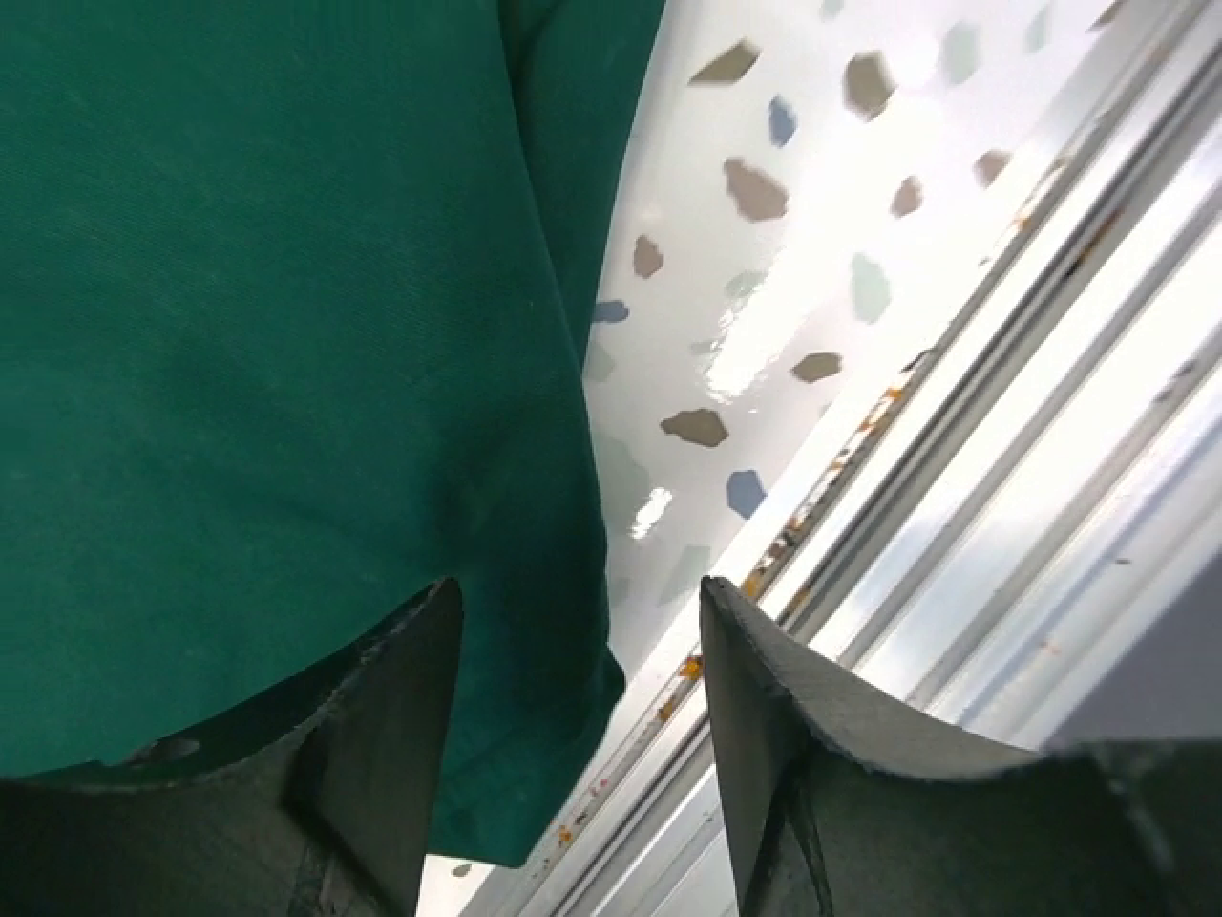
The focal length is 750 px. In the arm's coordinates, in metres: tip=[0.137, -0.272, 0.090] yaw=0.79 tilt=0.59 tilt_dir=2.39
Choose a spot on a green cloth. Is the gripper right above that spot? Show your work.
Green cloth: at (302, 228)
Going straight down, the gripper lands at: (592, 510)
Offset right in the image ≈ -0.066 m
Offset up in the image ≈ 0.070 m
Image right, in the arm's axes = (cos(yaw), sin(yaw)) = (cos(0.79), sin(0.79)) = (0.704, 0.710)
Image up, in the arm's axes = (-sin(yaw), cos(yaw)) = (-0.710, 0.704)
Move = offset right × image right + offset up × image up = -0.066 × (0.704, 0.710) + 0.070 × (-0.710, 0.704) = (-0.096, 0.002) m
Goal = tip + move = (0.137, -0.272) + (-0.096, 0.002) = (0.041, -0.270) m
Distance to move = √((-0.096)² + 0.002²) = 0.096 m
Lined up (within 0.02 m)? 0.096 ≥ 0.02, so no
